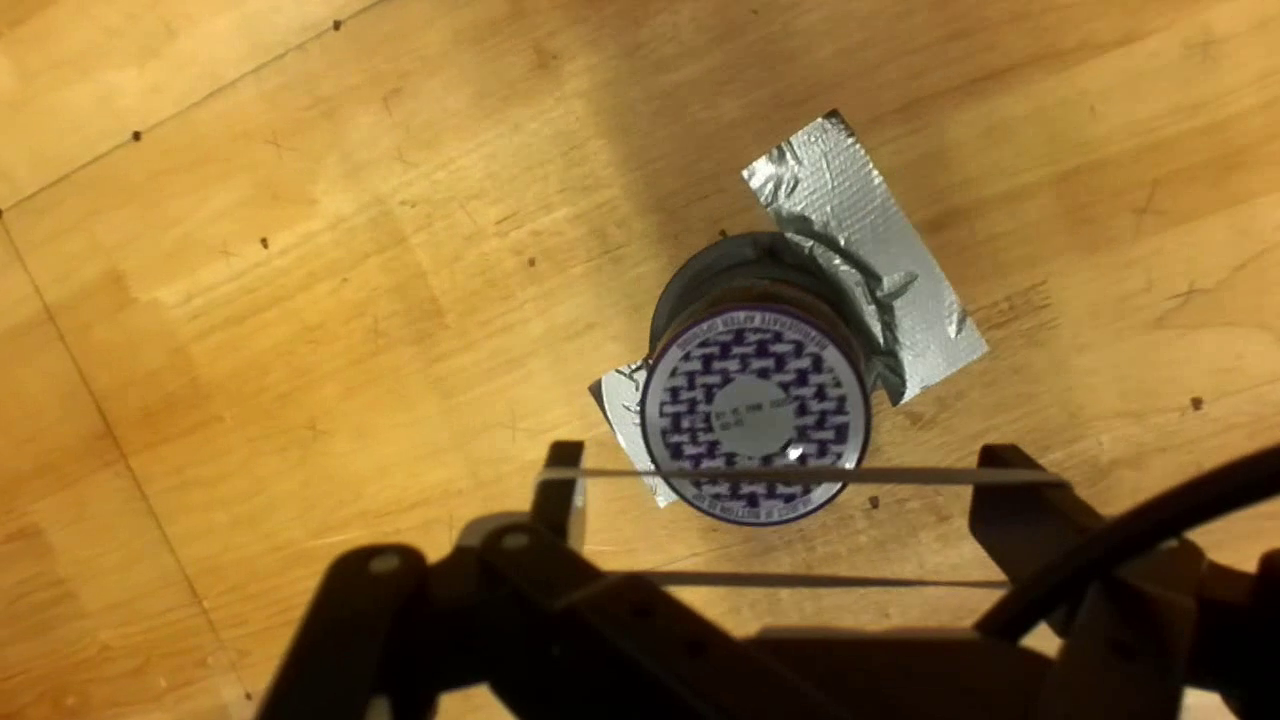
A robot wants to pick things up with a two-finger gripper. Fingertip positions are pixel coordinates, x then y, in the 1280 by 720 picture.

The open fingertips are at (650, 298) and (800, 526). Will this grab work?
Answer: Yes

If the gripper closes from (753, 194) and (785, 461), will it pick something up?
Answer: No

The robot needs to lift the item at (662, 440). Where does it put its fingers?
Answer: [[622, 379], [896, 414]]

